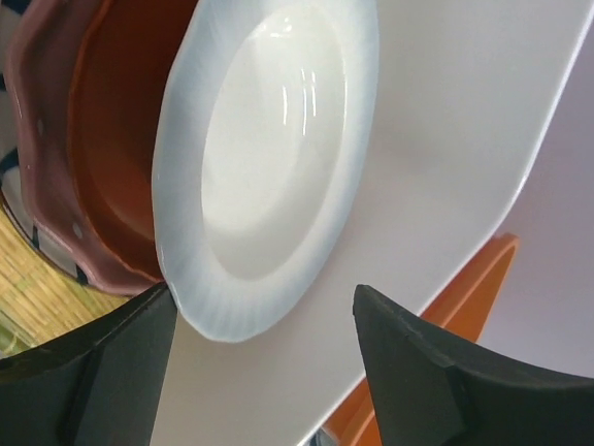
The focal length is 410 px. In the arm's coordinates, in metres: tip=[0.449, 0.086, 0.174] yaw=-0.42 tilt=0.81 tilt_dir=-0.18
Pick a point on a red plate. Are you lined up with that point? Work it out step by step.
Red plate: at (117, 126)
Spot straight below the gripper: (146, 204)
Gap right in the picture ≈ -0.004 m
Gap up in the picture ≈ 0.040 m
Picture right, in the arm's axes = (cos(yaw), sin(yaw)) = (cos(-0.42), sin(-0.42)) = (0.913, -0.408)
Picture up, in the arm's axes = (-sin(yaw), cos(yaw)) = (0.408, 0.913)
Move = gap right * picture right + gap up * picture up = -0.004 * (0.913, -0.408) + 0.040 * (0.408, 0.913) = (0.013, 0.038) m
New position = tip + move = (0.449, 0.086) + (0.013, 0.038) = (0.462, 0.124) m
Length of the move = sqrt(0.013^2 + 0.038^2) = 0.040 m
Lined up (within 0.02 m)? 0.040 >= 0.02, so no
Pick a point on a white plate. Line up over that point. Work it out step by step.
White plate: at (271, 157)
Spot straight below the gripper: (146, 204)
Gap right in the picture ≈ 0.074 m
Gap up in the picture ≈ 0.001 m
Picture right, in the arm's axes = (cos(yaw), sin(yaw)) = (cos(-0.42), sin(-0.42)) = (0.913, -0.408)
Picture up, in the arm's axes = (-sin(yaw), cos(yaw)) = (0.408, 0.913)
Move = gap right * picture right + gap up * picture up = 0.074 * (0.913, -0.408) + 0.001 * (0.408, 0.913) = (0.068, -0.029) m
New position = tip + move = (0.449, 0.086) + (0.068, -0.029) = (0.517, 0.057) m
Length of the move = sqrt(0.068^2 + (-0.029)^2) = 0.074 m
Lined up already (within 0.02 m)? 0.074 >= 0.02, so no
